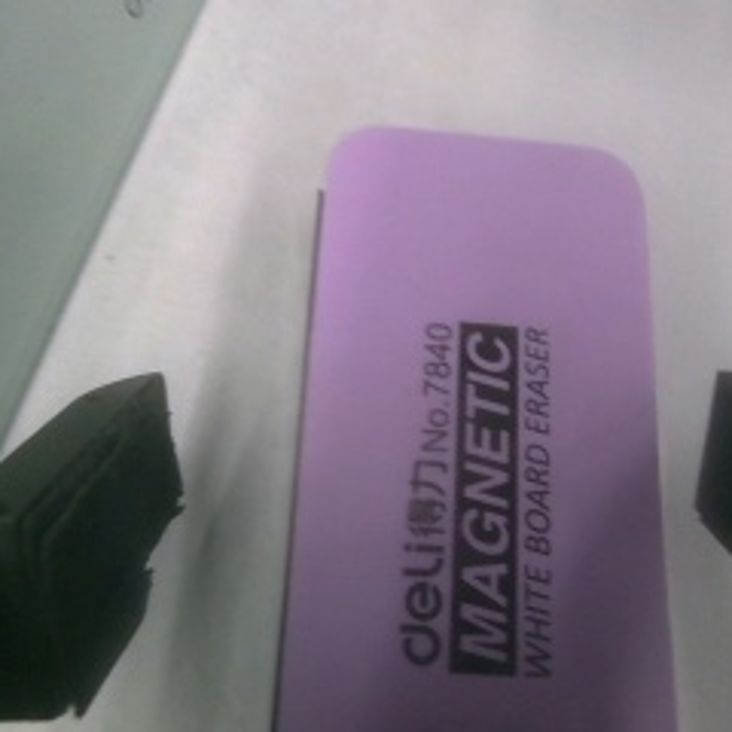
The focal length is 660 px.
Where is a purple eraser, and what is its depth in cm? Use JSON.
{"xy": [477, 608], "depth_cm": 8.5}
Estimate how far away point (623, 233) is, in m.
0.102
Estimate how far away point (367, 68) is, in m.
0.140
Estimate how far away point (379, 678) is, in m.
0.081
